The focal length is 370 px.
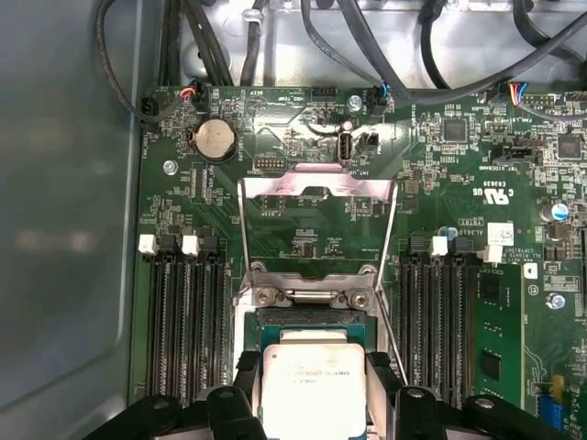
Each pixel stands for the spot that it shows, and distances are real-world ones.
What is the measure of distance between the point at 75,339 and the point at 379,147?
6.36 inches

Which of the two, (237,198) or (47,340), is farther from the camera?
(237,198)

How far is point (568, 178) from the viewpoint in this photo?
0.183 m

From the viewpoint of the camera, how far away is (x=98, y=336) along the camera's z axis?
6.22 inches

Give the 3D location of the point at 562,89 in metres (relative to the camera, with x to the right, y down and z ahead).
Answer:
(0.149, -0.074, 0.197)

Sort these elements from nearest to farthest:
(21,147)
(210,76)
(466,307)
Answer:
(21,147)
(466,307)
(210,76)

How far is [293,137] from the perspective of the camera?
0.188 metres

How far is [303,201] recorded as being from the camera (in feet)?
0.608

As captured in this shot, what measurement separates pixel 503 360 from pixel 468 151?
0.329ft

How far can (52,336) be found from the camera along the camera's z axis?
128 millimetres

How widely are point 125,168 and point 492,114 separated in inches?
7.41

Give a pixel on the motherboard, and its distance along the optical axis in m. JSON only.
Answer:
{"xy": [441, 182], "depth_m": 0.184}

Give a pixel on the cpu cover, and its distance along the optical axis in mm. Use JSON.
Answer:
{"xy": [315, 177], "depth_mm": 137}

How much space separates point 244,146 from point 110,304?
0.329 feet

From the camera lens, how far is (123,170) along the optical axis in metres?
0.177

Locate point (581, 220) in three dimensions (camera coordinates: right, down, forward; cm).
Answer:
(14.6, -0.2, 18.1)

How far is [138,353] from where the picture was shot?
0.180m

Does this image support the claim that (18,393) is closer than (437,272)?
Yes

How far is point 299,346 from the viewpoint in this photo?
0.153 metres
